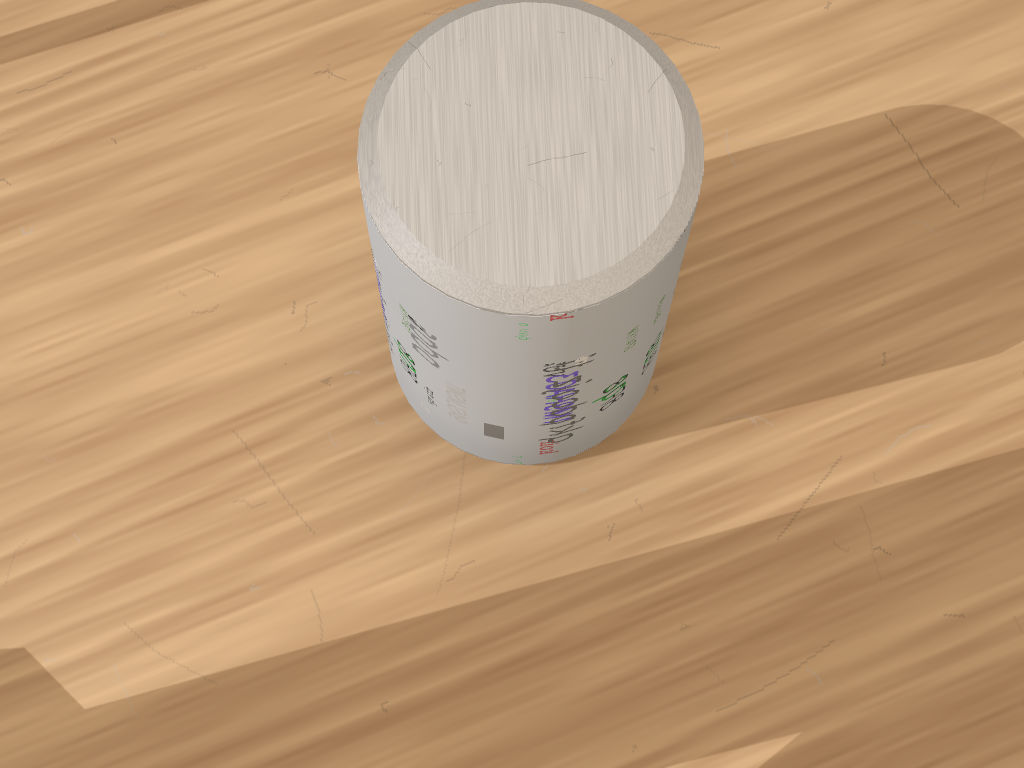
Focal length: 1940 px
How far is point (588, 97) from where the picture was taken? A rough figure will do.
about 37 cm

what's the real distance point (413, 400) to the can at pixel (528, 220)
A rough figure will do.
about 11 cm

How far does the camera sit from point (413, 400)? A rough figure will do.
about 46 cm

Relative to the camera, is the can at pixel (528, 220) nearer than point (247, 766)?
yes

